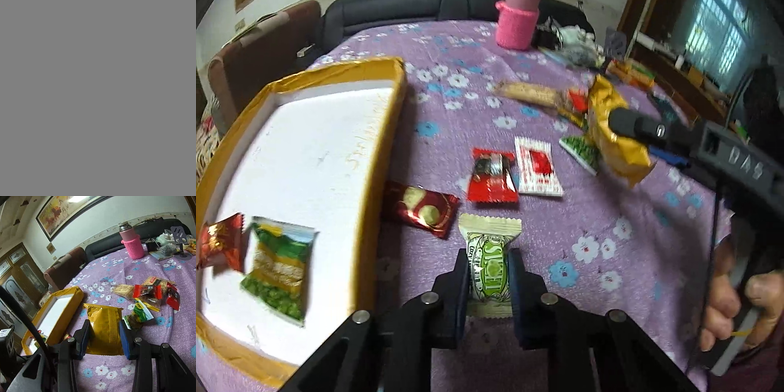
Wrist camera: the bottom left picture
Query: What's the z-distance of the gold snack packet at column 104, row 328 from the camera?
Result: Roughly 10.3 cm.
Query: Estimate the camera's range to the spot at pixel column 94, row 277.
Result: Maybe 46.2 cm.
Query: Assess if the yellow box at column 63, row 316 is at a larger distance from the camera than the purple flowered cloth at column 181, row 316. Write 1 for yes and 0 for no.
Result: 1
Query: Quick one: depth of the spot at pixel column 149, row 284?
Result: About 20.3 cm.
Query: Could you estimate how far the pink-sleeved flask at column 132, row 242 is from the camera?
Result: Depth: 33.1 cm.
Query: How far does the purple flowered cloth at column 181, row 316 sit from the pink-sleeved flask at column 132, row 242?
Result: I'd say 33.6 cm.
